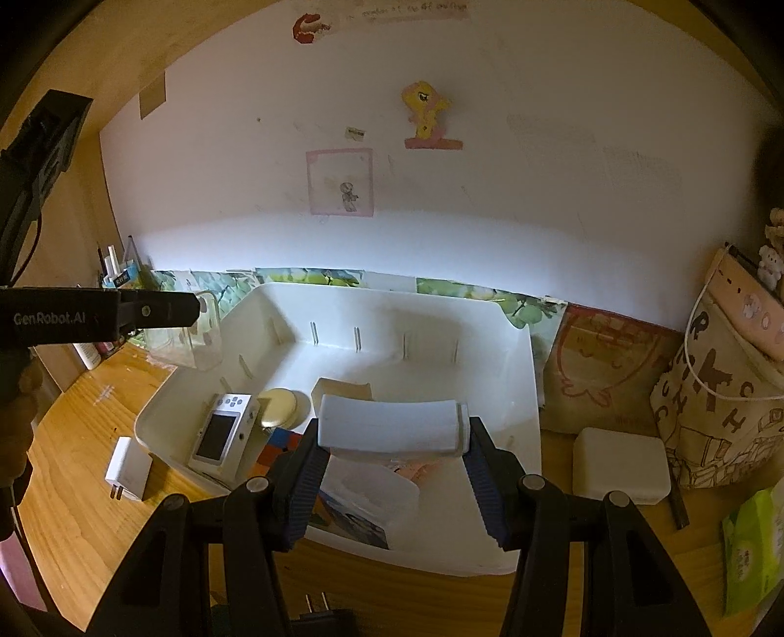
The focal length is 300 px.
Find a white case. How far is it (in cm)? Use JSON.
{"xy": [392, 424], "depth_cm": 10.2}
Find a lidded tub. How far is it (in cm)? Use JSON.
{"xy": [365, 495], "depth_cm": 15.1}
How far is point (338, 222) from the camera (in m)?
0.29
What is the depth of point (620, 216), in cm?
19.9
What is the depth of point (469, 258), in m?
0.28
